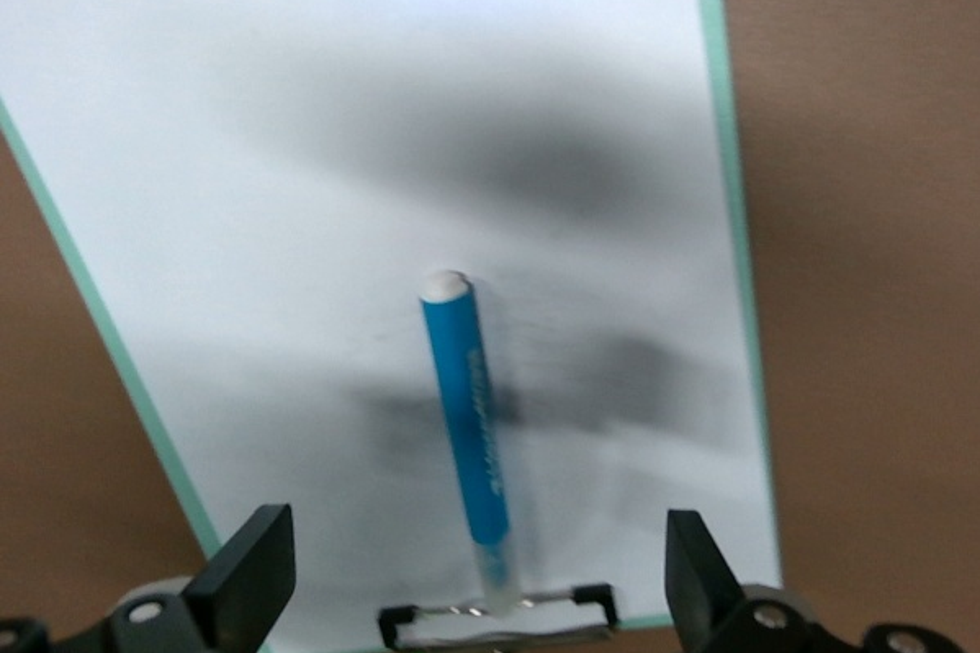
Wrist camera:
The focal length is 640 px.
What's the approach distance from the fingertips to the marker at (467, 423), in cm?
Approximately 4.7 cm.
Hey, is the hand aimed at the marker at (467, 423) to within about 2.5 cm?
Yep.
